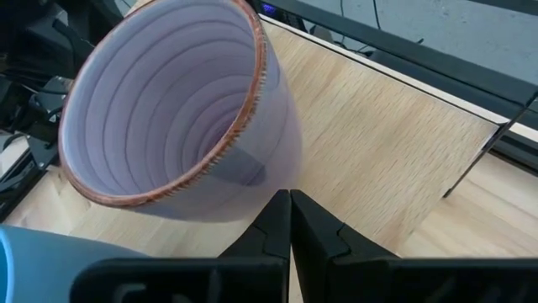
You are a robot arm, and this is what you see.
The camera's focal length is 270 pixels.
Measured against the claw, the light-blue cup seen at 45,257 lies left.
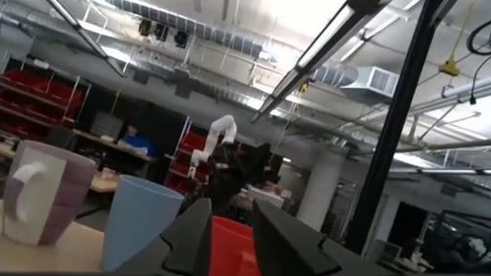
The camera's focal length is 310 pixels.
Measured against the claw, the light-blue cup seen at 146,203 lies left.
